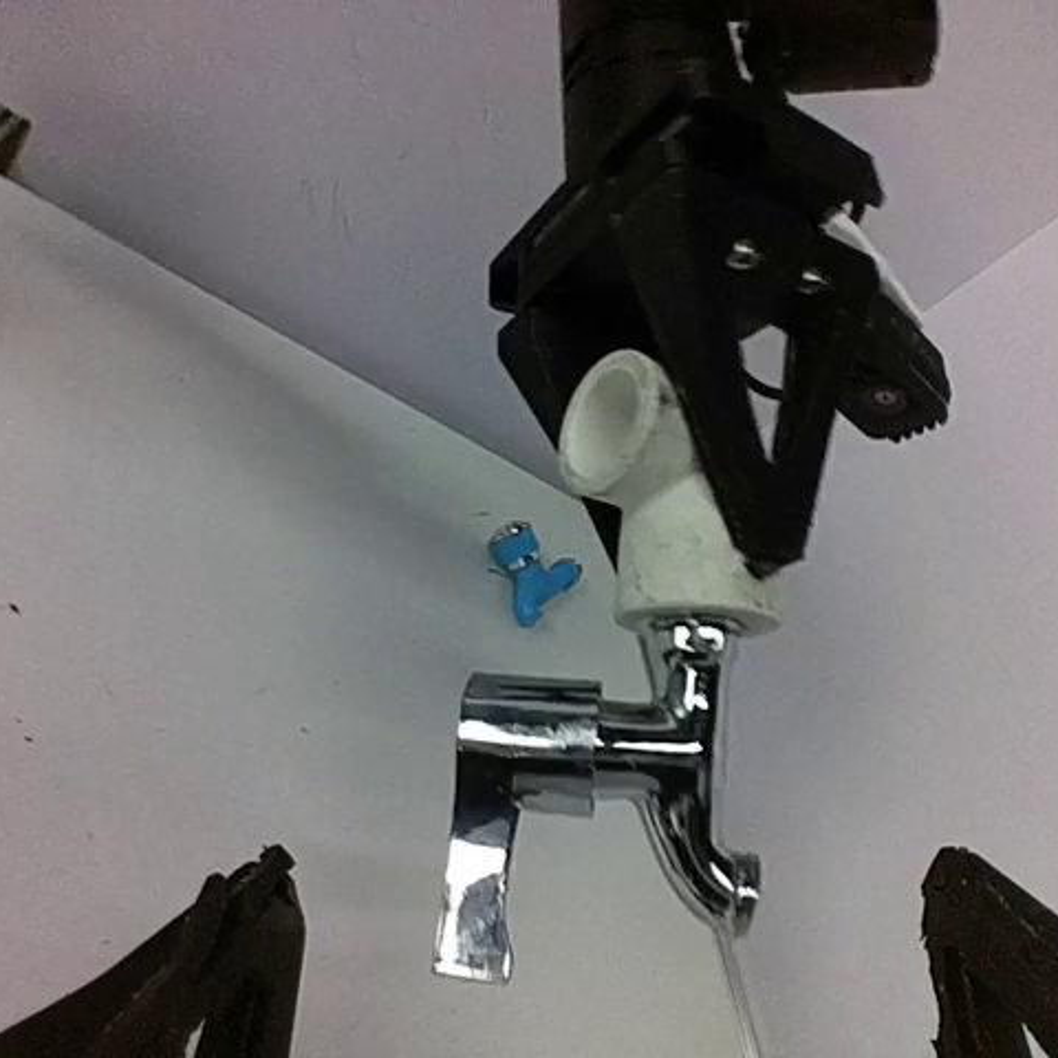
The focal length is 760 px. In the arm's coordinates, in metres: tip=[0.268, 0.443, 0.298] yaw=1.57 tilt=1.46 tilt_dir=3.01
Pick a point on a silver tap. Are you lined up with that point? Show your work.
Silver tap: at (543, 743)
Spot straight below the gripper: (81, 1045)
Offset right in the image ≈ 0.007 m
Offset up in the image ≈ 0.048 m
Image right, in the arm's axes = (cos(yaw), sin(yaw)) = (cos(1.57), sin(1.57)) = (0.001, 1.000)
Image up, in the arm's axes = (-sin(yaw), cos(yaw)) = (-1.000, 0.001)
Move = offset right · image right + offset up · image up = 0.007 · (0.001, 1.000) + 0.048 · (-1.000, 0.001) = (-0.048, 0.007) m
Target = tip + move = (0.268, 0.443) + (-0.048, 0.007) = (0.220, 0.450) m
Length of the move = √((-0.048)² + 0.007²) = 0.049 m
Lined up (within 0.02 m)? 0.049 ≥ 0.02, so no
